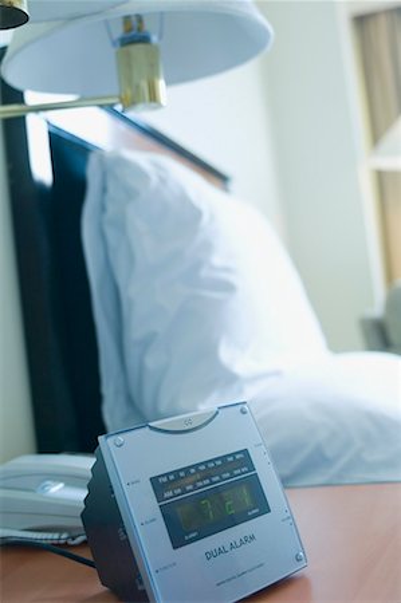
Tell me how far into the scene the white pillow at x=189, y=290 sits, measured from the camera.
The camera is 1589 mm from the white pillow at x=189, y=290.
